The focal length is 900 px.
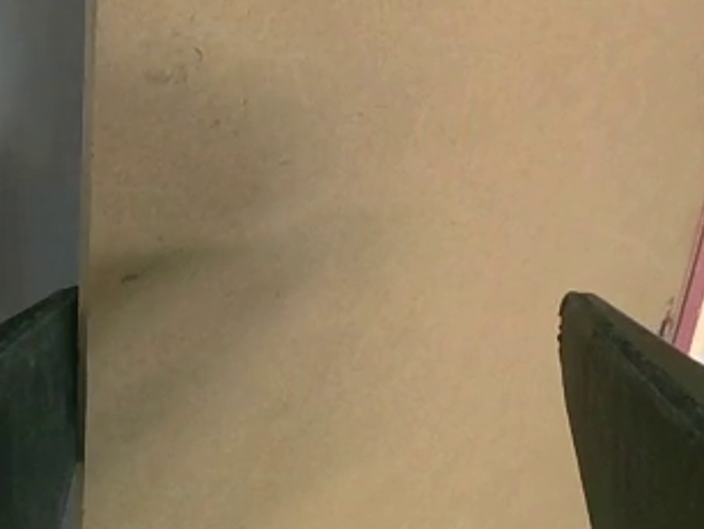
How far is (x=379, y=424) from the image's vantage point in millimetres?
228

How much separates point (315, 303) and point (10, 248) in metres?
0.061

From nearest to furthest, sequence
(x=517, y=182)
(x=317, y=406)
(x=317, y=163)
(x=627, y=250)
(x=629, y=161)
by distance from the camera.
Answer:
(x=317, y=163)
(x=317, y=406)
(x=517, y=182)
(x=629, y=161)
(x=627, y=250)

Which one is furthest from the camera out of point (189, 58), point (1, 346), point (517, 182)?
point (517, 182)

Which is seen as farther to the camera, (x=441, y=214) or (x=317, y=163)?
(x=441, y=214)

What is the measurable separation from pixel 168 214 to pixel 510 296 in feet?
0.434

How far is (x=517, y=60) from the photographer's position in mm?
220

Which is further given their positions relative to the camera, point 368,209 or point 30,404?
point 368,209

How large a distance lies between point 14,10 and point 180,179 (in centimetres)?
3.9

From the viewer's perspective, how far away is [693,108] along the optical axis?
0.318 m

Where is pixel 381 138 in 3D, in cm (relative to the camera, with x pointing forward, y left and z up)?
(18.9, -0.6, 2.7)

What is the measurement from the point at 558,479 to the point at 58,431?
249mm

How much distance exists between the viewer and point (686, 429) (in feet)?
0.301

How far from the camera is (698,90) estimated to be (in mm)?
316

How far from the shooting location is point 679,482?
0.095m

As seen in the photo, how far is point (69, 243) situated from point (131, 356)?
22 mm

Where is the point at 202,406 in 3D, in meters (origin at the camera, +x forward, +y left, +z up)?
(0.174, 0.028, -0.027)

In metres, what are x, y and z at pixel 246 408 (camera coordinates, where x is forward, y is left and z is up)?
(0.185, 0.021, -0.029)

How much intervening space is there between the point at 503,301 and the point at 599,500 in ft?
0.433

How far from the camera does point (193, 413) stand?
0.566 ft

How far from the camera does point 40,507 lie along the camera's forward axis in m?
0.125

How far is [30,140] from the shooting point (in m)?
0.152

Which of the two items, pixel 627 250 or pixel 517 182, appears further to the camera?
pixel 627 250
